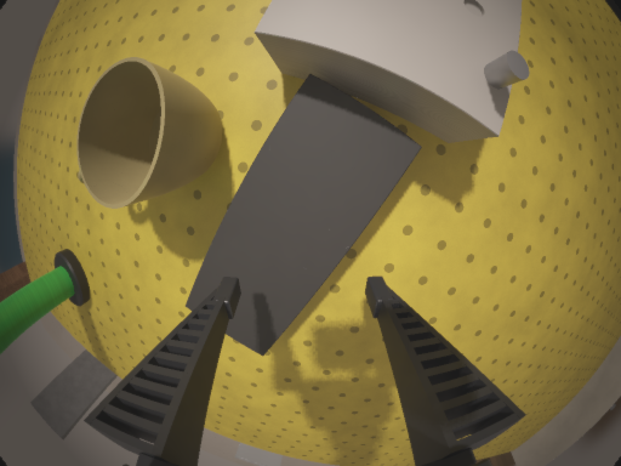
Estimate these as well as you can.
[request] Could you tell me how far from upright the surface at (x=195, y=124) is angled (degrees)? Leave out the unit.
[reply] 3
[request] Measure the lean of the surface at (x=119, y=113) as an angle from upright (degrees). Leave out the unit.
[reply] 3
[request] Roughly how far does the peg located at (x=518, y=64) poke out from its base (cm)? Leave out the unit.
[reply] 2
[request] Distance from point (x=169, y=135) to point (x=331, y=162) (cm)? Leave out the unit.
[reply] 9
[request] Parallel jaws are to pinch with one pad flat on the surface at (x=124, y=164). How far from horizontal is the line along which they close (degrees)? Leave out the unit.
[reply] 5
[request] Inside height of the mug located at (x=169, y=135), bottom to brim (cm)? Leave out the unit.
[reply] 7
